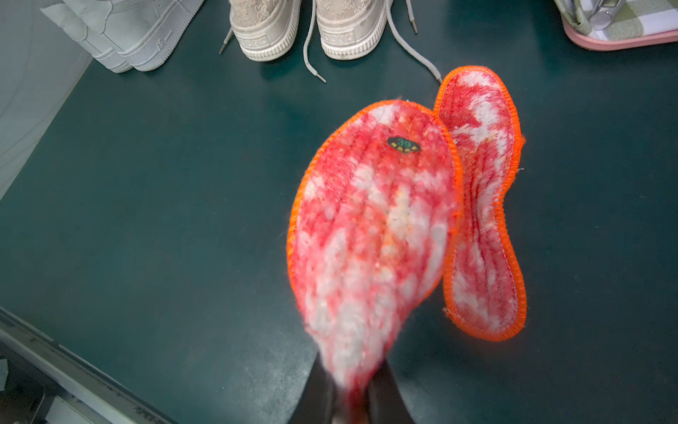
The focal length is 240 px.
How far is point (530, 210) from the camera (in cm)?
20.1
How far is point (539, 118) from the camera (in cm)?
22.3
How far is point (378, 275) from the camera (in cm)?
7.0
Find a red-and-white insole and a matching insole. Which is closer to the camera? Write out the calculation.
Red-and-white insole: at (371, 227), depth ≈ 7.6 cm
Matching insole: at (483, 220), depth ≈ 19.4 cm
Depths: 7.6 < 19.4
Closer: red-and-white insole
